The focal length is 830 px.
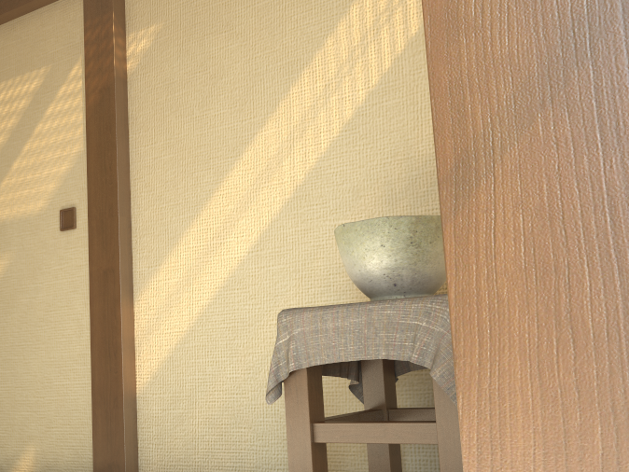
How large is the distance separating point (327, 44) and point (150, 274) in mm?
1200

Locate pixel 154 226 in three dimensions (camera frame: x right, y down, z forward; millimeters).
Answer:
(-673, -41, 3455)

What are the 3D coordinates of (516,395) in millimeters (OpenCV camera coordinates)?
(105, 84, 439)

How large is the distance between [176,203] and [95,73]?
747 mm

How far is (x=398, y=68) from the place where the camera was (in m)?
2.90

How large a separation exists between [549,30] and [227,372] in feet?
9.34

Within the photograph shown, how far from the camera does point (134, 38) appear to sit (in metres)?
3.62

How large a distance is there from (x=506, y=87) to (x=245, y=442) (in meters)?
2.81

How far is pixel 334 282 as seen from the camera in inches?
117

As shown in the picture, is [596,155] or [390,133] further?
[390,133]

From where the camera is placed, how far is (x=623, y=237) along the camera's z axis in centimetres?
42

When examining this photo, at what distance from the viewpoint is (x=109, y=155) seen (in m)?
3.53

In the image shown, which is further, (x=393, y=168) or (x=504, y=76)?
(x=393, y=168)

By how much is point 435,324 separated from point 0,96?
295 cm

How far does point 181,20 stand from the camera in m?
3.48

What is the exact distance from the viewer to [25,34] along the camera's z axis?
404cm

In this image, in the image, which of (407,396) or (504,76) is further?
(407,396)

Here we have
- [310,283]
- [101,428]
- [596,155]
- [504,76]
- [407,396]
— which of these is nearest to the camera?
[596,155]

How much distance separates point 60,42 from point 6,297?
4.11 feet

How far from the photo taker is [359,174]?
9.67ft

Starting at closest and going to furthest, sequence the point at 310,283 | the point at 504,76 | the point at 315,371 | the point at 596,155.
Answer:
the point at 596,155
the point at 504,76
the point at 315,371
the point at 310,283

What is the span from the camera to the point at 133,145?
3562 mm

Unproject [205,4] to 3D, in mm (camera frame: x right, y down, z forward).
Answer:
(-452, -964, 3410)
